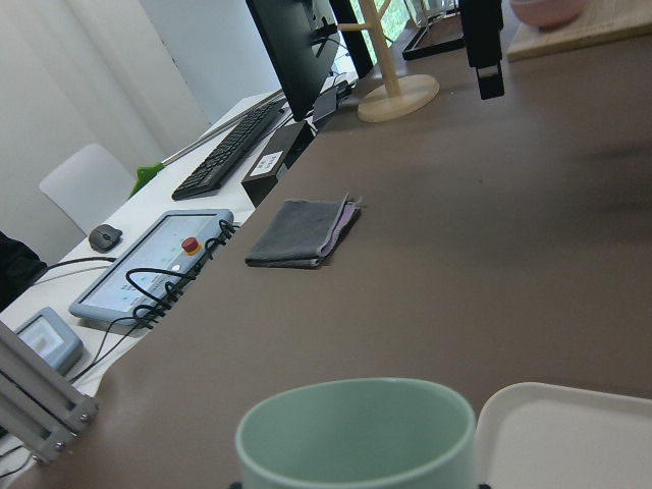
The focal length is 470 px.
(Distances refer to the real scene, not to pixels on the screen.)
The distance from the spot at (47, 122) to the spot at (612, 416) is 259.7 cm.
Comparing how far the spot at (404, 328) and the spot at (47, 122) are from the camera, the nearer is the spot at (404, 328).
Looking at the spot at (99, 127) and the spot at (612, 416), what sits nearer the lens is the spot at (612, 416).
